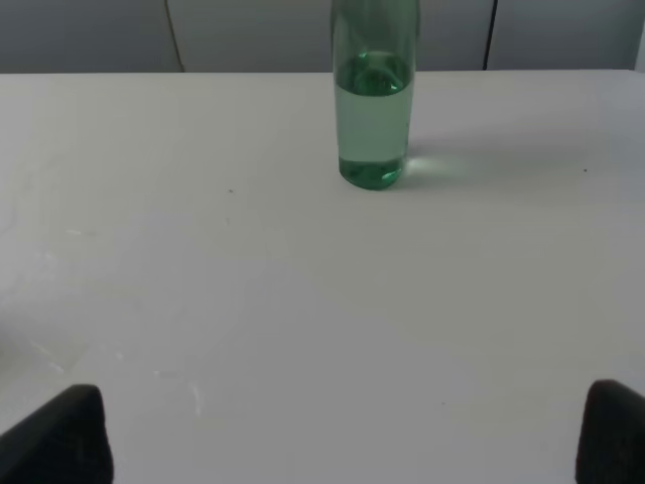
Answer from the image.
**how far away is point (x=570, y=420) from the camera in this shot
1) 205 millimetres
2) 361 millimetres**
2) 361 millimetres

